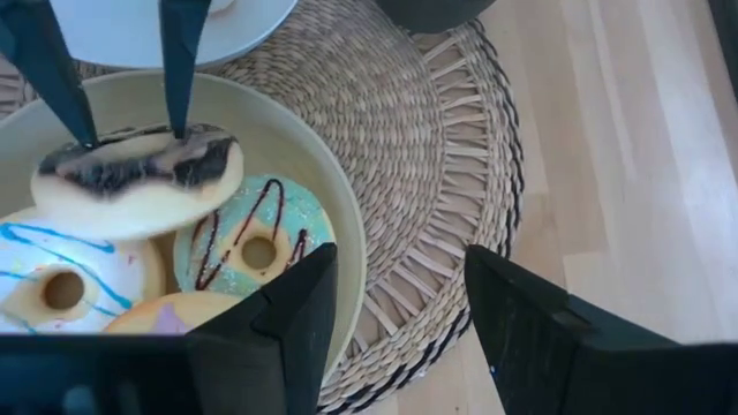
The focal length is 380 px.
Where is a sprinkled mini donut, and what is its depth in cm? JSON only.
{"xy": [270, 226], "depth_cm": 19.5}
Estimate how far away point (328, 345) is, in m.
0.09
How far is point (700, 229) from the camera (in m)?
0.33
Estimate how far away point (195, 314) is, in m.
0.15
